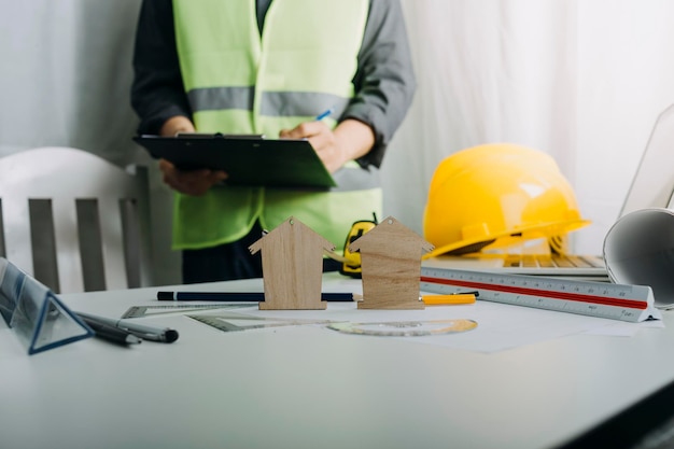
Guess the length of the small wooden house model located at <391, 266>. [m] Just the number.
0.088
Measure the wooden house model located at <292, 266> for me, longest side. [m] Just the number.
0.090
